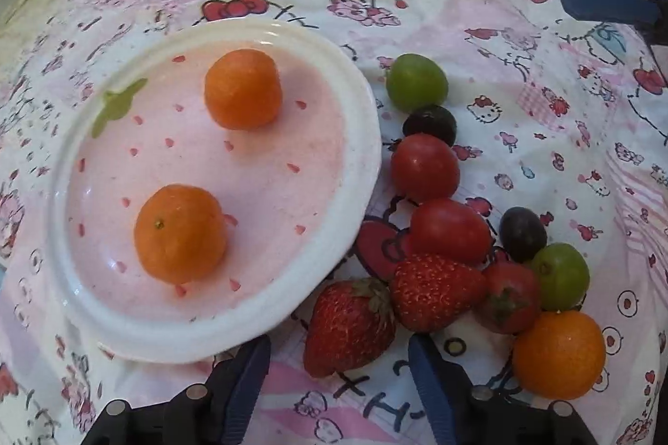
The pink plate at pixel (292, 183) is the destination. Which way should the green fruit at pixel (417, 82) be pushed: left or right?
Left.
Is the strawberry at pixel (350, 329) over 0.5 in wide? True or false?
True.
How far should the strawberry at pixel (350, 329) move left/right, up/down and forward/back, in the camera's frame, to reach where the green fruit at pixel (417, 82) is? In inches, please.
Right: 1.3 in, then up: 4.3 in, then forward: 0.8 in.
